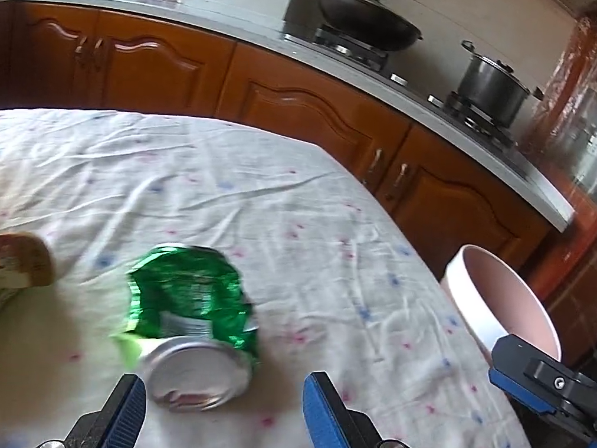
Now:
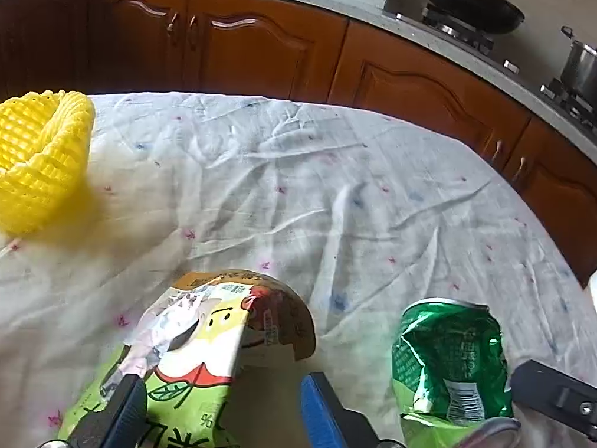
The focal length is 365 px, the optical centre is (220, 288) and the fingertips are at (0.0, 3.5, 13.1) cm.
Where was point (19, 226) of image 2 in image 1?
out of view
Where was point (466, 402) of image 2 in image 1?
[192, 334]
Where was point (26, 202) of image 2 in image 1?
out of view
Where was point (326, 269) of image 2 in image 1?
[102, 237]
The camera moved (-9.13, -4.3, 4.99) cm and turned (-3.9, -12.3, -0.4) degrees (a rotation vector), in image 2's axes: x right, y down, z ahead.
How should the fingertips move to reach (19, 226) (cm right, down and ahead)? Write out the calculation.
Match in image 1: out of view, so can't triangulate
Depth ≈ 18.8 cm
Right of the camera ≈ -11.8 cm
Down from the camera ≈ -3.6 cm
From the fingertips = (right, down, depth) - fingertips = (-11.8, -3.6, 18.8) - (0.0, 3.5, 13.1) = (-11.8, -7.1, 5.7) cm
Would the fingertips close on that exact spot? no
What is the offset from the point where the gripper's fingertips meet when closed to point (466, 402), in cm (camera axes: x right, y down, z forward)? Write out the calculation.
Match in image 1: (192, 334)
Lens distortion: too large to triangulate
Depth ≈ 13.9 cm
Right of the camera ≈ 11.8 cm
Down from the camera ≈ 5.4 cm
From the fingertips = (right, down, depth) - fingertips = (11.8, 5.4, 13.9) - (0.0, 3.5, 13.1) = (11.8, 1.9, 0.8) cm
Would the fingertips close on that exact spot? no
